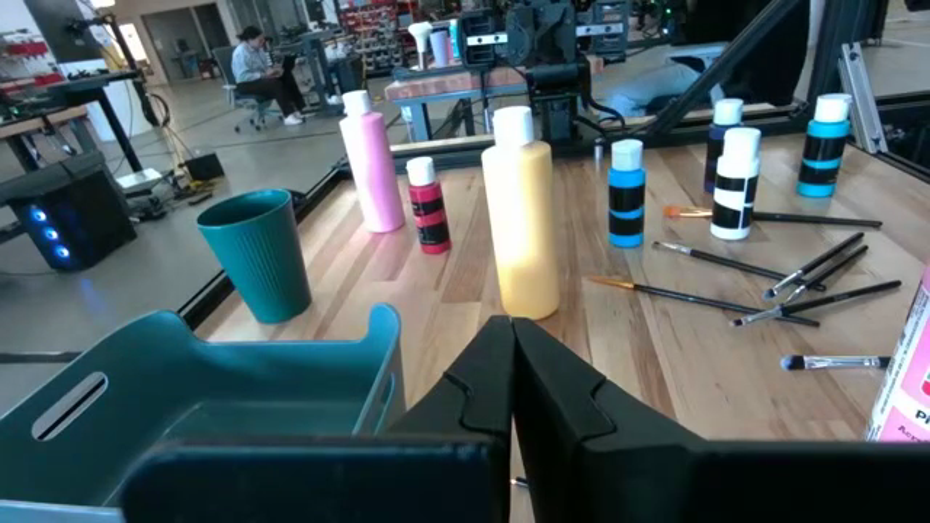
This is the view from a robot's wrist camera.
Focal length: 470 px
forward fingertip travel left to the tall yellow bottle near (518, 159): 23.2 cm.
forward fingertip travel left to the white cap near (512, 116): 23.6 cm.
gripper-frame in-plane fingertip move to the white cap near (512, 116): Right by 1.9 cm, up by 4.2 cm.
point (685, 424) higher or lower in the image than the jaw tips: Lower.
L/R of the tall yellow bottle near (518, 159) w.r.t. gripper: Right.
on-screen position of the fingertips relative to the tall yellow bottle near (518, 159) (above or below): Below.
